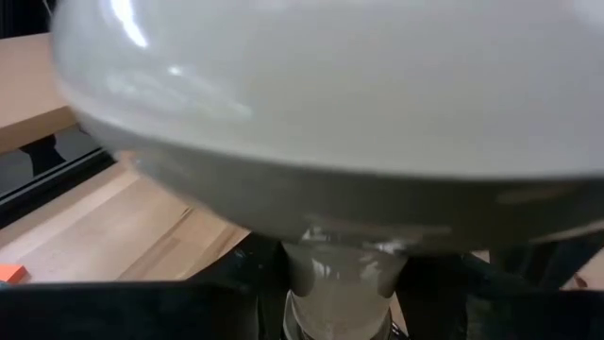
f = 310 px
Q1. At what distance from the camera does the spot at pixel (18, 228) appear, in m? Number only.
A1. 0.242

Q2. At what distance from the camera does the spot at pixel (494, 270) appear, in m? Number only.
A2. 0.064

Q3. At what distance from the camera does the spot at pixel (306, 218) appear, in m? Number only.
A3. 0.053

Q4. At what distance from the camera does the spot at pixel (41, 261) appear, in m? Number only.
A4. 0.213

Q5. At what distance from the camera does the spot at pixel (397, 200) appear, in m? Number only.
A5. 0.048

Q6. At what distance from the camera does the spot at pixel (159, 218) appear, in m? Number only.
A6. 0.249

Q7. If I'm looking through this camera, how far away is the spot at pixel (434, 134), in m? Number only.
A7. 0.045

